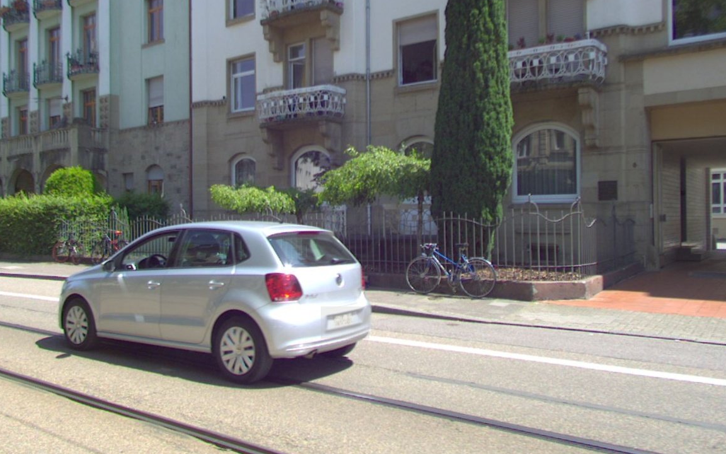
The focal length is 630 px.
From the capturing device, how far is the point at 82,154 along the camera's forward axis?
25.8 meters

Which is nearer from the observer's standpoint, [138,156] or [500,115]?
[500,115]

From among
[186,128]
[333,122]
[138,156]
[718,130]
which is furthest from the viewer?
[138,156]

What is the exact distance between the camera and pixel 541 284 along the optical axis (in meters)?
11.2

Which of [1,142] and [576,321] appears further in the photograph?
[1,142]

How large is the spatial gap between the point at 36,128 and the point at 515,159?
26.4 meters

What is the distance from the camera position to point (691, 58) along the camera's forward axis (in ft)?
49.3

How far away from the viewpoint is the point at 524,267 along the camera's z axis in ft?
37.0

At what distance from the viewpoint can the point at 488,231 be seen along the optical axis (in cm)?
1232

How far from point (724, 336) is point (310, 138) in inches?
567

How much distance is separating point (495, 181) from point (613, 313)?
3263 mm

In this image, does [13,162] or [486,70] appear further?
[13,162]

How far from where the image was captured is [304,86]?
21.7 m

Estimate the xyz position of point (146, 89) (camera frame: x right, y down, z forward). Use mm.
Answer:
(-9405, -5804, 26350)

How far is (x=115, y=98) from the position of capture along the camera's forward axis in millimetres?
27036

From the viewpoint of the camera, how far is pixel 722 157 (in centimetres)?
2152

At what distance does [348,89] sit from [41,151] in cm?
1576

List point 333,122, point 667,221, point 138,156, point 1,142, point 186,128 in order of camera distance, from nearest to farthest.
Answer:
point 667,221
point 333,122
point 186,128
point 138,156
point 1,142

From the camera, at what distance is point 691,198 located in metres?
22.4

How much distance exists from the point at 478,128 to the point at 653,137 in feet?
21.1

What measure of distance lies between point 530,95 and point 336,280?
12457 mm

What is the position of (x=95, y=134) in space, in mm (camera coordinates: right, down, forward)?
(-11696, -3933, 26395)

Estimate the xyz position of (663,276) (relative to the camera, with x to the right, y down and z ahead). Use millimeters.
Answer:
(6713, 1063, 14953)
